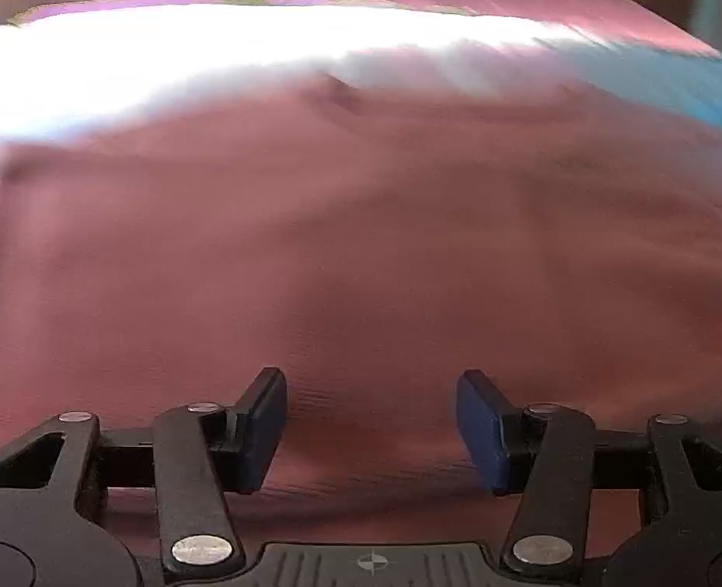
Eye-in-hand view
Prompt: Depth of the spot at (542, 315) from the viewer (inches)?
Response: 7.6

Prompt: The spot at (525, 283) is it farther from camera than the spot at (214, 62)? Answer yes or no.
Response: No.

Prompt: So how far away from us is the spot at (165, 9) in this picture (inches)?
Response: 16.5

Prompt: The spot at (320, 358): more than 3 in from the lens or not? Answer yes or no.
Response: Yes.

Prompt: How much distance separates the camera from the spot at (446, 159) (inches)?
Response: 10.3

